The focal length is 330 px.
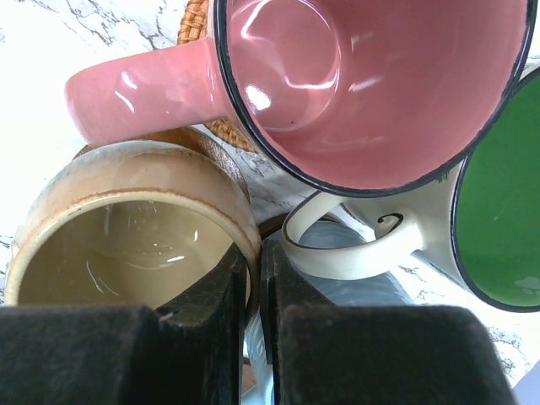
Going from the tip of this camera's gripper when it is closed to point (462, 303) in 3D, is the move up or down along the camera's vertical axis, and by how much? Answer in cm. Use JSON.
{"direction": "down", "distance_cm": 7.1}

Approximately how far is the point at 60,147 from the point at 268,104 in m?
0.120

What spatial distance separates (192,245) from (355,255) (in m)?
0.084

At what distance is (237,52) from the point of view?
185mm

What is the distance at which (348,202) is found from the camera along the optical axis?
208 millimetres

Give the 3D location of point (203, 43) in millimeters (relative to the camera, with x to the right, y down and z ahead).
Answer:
(-17, -40, 82)

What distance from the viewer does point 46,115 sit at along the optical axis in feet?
0.578

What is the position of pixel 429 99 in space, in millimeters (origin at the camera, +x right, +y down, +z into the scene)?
(54, -36, 112)

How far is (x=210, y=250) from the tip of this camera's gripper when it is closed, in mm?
31

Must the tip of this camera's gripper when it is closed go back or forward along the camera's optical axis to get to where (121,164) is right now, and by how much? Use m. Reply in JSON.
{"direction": "back", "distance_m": 0.037}

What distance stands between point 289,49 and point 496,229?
0.157 meters

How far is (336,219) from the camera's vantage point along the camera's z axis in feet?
0.761

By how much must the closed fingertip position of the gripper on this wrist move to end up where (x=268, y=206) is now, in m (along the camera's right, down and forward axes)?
(0.005, -0.017, 0.073)

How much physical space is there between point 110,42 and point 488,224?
0.234 metres

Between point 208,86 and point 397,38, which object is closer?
point 208,86

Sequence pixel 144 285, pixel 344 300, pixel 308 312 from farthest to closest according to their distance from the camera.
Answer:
pixel 144 285, pixel 344 300, pixel 308 312

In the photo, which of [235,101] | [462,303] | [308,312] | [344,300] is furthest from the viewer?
[462,303]

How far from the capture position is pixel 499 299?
13.3 centimetres

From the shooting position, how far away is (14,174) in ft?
0.594

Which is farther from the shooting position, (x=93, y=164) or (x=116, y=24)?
(x=116, y=24)

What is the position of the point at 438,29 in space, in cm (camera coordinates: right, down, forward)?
(5.4, -5.6, 10.5)

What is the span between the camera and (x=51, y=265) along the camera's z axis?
0.132 meters

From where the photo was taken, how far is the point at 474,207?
209 mm

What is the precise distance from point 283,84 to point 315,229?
88mm

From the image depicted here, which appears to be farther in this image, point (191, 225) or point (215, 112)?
point (191, 225)

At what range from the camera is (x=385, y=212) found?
0.151 metres
